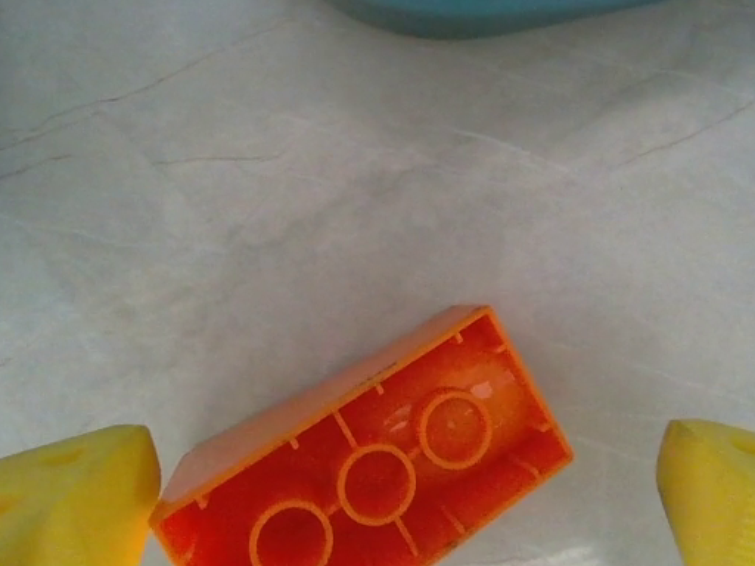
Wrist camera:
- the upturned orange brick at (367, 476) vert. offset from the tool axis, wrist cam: Down by 0.3 inches.
